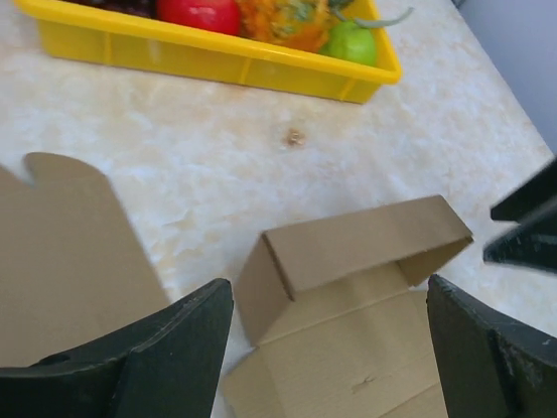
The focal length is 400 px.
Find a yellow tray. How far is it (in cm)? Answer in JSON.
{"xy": [82, 33], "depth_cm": 31.7}
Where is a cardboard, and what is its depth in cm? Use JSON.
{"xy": [336, 392], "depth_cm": 32.7}
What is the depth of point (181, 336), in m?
0.099
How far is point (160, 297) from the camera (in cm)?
29.2
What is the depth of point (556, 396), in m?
0.063
